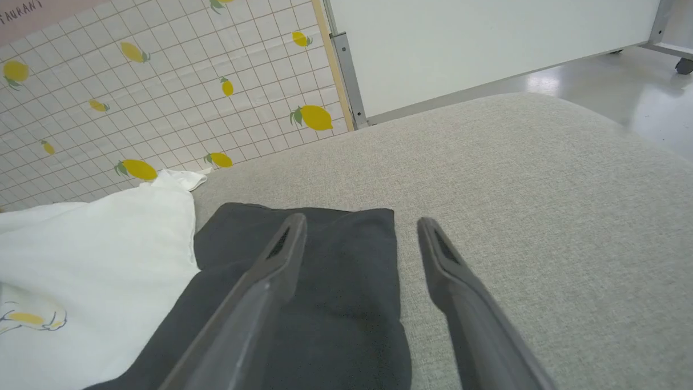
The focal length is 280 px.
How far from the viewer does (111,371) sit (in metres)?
0.180

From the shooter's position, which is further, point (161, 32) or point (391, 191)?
point (161, 32)

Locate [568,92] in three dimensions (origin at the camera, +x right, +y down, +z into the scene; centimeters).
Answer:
(89.0, -41.1, 108.8)

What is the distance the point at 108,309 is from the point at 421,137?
341 mm

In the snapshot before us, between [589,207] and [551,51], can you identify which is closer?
[589,207]

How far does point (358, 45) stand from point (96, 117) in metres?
0.819

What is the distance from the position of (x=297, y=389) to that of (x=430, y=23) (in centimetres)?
106.8

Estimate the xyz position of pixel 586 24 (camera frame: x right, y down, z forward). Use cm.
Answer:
(87.7, -62.3, 97.2)

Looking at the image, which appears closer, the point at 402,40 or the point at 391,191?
the point at 391,191

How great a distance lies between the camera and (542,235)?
7.32 inches

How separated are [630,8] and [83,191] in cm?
204.4

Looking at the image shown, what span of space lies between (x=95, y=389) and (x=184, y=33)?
0.790 m

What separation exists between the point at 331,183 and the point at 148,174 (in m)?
0.883

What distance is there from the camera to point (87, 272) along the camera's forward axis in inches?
10.15

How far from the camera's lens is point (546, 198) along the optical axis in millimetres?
210

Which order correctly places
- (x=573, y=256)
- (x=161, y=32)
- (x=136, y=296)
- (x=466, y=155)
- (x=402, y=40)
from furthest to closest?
(x=402, y=40)
(x=161, y=32)
(x=466, y=155)
(x=136, y=296)
(x=573, y=256)

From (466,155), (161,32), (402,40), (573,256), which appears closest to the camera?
(573,256)

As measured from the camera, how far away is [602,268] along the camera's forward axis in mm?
157

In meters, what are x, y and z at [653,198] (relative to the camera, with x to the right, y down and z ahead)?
(0.217, 0.003, 0.186)

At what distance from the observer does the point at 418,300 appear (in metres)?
0.170

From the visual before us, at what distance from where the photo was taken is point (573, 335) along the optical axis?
0.447 ft

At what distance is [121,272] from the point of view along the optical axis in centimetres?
25.1

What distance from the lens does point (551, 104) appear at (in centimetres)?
33.0
